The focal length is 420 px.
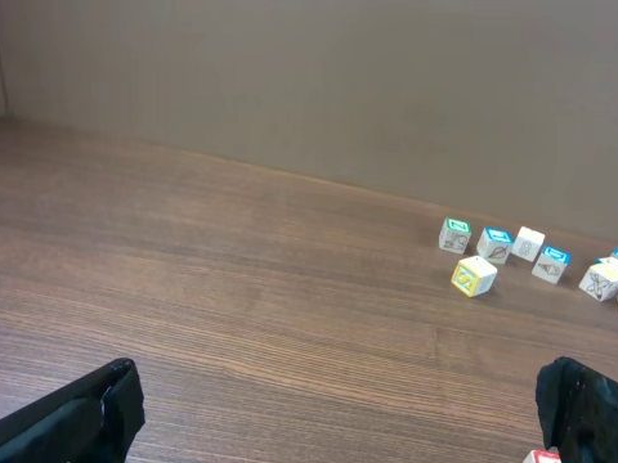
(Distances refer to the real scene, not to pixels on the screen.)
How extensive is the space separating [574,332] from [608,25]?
1.219 feet

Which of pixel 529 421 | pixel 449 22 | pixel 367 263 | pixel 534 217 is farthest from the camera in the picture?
pixel 534 217

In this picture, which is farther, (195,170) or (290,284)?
(195,170)

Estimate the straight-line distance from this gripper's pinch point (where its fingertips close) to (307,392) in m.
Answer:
0.216

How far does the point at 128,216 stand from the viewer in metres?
0.459

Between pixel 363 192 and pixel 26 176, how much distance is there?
0.413 meters

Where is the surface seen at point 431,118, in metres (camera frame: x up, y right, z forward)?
(0.154, 0.168, 0.558)

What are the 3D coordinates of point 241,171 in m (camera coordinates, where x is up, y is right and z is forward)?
(0.084, -0.094, 0.602)

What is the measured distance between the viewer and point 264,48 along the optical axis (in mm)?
553

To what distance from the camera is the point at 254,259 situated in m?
0.426

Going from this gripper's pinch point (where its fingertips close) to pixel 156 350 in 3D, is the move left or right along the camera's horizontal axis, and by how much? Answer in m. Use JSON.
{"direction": "left", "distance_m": 0.117}

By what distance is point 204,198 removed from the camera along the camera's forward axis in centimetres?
51.7

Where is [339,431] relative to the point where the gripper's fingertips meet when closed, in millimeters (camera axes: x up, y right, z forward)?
(-97, 12, 177)

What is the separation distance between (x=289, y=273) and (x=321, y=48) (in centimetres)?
30.8

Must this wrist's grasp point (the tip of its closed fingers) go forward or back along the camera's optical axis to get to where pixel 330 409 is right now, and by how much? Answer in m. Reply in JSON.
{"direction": "forward", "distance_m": 0.191}

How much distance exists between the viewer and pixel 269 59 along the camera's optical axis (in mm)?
559

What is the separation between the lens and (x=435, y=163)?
1.924 ft

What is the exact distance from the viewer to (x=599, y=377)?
0.244ft

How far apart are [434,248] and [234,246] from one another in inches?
9.28

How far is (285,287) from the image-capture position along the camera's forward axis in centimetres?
39.4

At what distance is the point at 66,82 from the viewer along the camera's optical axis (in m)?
0.623

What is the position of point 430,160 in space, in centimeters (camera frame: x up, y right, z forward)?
(10.2, 17.5, 58.6)

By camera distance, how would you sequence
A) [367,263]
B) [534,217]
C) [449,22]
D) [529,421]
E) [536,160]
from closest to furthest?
1. [529,421]
2. [367,263]
3. [449,22]
4. [536,160]
5. [534,217]

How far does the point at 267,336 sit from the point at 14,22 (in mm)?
571

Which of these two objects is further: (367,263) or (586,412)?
(367,263)

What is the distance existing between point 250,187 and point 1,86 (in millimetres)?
394
